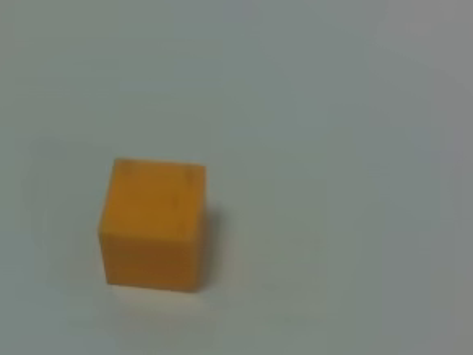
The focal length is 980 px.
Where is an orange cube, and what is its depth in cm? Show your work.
Location: (153, 220)
Edges: (147, 287), (157, 162)
Span in pixels = √((157 - 147)² + (287 - 162)²) = 125 px
Real span ≈ 5.2 cm
Depth = focal length · real span / span in pixels = 980 · 5.2 / 125 = 40.8 cm
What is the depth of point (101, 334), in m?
0.40
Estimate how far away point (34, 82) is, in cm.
50.3
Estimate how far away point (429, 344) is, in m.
0.39
